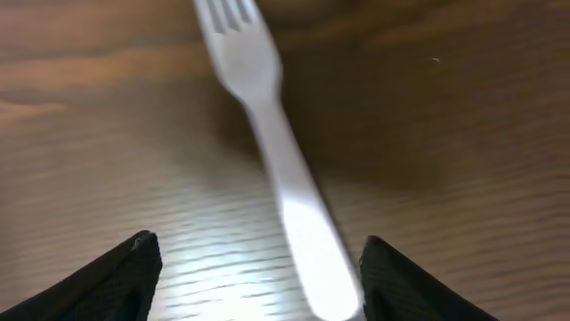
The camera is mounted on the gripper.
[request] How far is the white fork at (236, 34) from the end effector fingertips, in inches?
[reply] 3.7 in.
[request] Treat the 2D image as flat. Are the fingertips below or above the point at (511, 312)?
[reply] Above.
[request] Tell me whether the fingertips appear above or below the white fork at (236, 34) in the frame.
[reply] Below.
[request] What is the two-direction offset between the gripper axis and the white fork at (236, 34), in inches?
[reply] 0.4 in left, 2.3 in up.
